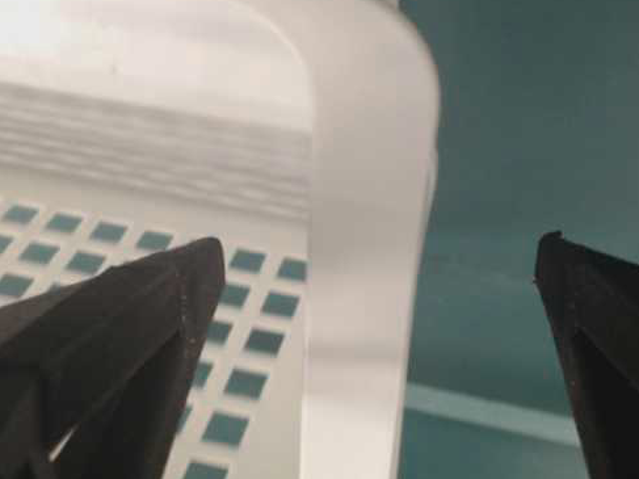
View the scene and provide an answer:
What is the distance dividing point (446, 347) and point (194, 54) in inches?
4.91

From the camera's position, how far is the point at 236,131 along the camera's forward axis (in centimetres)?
24.3

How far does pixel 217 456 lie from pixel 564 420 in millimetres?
136

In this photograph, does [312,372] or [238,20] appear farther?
[238,20]

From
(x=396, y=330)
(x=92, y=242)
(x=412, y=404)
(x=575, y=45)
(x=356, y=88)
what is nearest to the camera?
(x=356, y=88)

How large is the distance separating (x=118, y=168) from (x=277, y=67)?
64 millimetres

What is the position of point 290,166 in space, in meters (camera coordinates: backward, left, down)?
(-0.246, 0.008, -0.021)

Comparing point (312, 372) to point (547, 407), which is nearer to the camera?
point (312, 372)

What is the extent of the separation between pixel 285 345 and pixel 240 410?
2.3 cm

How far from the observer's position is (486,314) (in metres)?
0.270

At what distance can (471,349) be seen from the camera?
11.01 inches

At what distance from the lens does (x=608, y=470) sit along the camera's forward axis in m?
0.126

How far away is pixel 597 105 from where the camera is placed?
0.221 meters

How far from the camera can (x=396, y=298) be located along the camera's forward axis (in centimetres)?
12.7

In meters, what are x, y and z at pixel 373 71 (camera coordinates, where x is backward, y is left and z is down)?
(-0.100, -0.006, -0.020)

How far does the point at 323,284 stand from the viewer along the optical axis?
0.128 meters

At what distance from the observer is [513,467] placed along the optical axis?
0.304 metres
